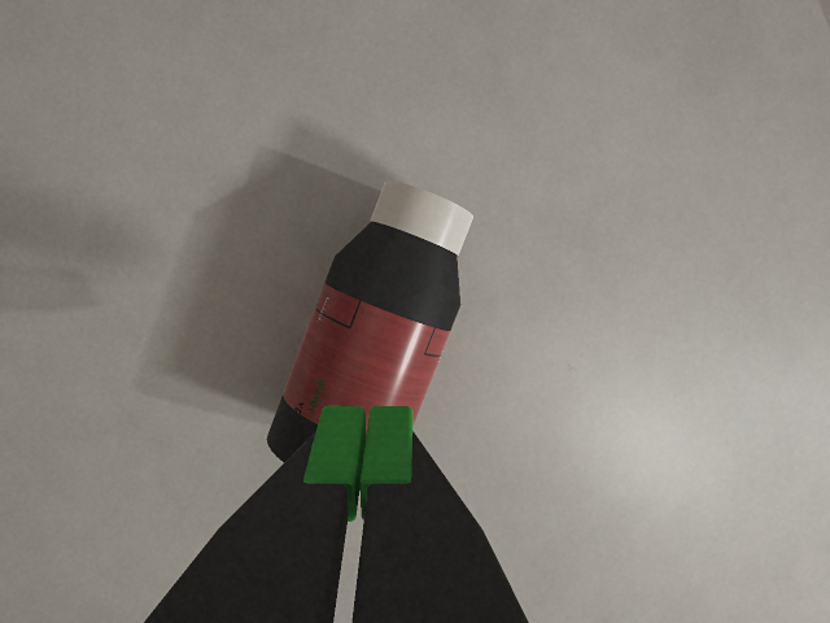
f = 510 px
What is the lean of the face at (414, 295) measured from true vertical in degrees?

around 84 deg

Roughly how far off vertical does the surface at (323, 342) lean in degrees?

around 39 deg

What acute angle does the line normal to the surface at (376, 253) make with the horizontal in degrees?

around 46 deg

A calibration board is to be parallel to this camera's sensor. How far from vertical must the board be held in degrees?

around 76 deg

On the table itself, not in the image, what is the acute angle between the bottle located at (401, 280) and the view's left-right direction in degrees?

around 68 deg

